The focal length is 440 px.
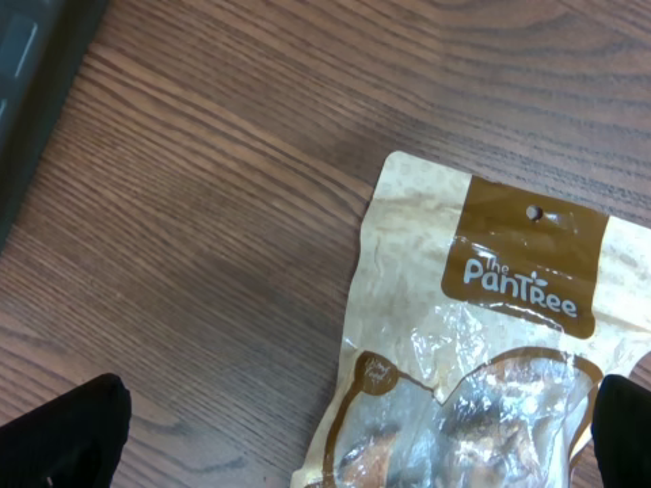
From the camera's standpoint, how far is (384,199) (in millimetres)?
223

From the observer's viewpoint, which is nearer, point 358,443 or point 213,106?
point 358,443

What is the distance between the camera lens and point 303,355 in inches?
9.28

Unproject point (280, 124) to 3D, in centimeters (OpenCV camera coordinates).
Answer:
(-2.4, -6.3, 23.5)

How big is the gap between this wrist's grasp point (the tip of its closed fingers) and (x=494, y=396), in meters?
0.129

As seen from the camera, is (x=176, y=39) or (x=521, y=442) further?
(x=176, y=39)

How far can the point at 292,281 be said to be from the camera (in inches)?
9.28

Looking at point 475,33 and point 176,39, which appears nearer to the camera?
point 475,33

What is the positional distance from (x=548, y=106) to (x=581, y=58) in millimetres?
28

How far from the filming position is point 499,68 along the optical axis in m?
0.215

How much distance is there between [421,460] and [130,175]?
212mm

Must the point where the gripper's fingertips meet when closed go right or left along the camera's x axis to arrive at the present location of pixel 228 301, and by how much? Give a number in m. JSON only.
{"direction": "left", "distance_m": 0.057}

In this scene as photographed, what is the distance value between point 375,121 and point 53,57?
0.164m

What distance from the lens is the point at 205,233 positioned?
9.57 inches

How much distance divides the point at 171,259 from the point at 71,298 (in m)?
0.065

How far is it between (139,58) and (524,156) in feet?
0.695

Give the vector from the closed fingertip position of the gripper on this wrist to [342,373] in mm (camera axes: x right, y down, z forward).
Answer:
(4, 33, 133)

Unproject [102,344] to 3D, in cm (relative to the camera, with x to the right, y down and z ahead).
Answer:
(-12.5, 5.7, 25.6)

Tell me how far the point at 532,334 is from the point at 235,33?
0.212 metres

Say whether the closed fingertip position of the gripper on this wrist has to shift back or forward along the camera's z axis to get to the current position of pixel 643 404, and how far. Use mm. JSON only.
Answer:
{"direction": "back", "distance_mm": 24}

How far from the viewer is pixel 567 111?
0.210m

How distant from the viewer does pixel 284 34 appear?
9.18 inches

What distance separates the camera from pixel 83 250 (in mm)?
256

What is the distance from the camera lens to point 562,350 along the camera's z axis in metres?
0.186

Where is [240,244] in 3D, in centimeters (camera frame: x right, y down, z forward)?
(-4.5, 0.0, 24.0)
